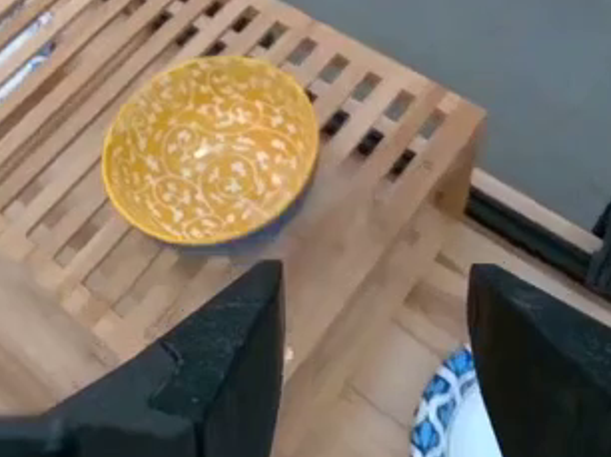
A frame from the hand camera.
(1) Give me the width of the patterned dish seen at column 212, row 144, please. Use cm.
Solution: Somewhere near 12.4 cm.
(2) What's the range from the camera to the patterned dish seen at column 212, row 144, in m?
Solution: 0.390 m, roughly.
